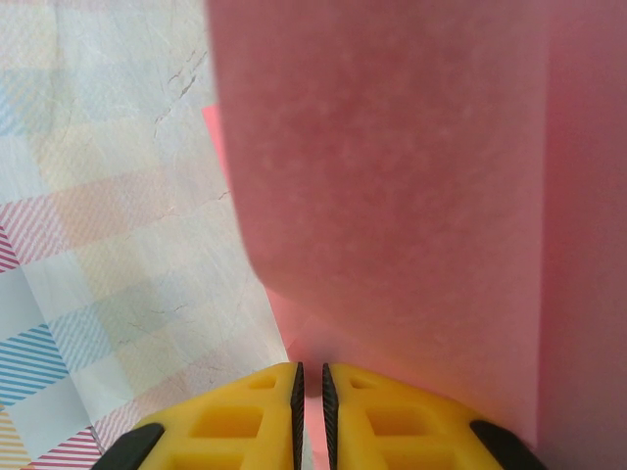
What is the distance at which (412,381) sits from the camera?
0.072 meters

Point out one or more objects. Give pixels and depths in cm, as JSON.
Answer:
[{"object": "table", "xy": [119, 196], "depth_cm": 15.2}]

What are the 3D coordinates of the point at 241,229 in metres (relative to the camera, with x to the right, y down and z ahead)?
(-0.016, -0.002, 0.093)

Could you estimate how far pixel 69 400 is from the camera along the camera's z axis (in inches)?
21.92

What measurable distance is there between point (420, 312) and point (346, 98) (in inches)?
1.43

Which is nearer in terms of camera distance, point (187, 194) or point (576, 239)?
point (576, 239)

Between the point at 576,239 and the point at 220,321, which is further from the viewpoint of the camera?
the point at 220,321

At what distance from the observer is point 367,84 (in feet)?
0.179

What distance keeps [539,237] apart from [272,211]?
0.160ft

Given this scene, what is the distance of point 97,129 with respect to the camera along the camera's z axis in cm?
14.4

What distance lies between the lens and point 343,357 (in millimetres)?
83

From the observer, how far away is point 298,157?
6.9cm

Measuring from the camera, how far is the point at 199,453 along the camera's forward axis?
56 mm

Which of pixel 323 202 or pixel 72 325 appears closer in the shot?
pixel 323 202

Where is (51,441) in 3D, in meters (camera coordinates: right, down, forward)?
(-0.366, 0.291, 0.542)

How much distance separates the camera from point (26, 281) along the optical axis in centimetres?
52.6

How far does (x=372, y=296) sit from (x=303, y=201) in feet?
0.071

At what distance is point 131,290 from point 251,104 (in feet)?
0.469
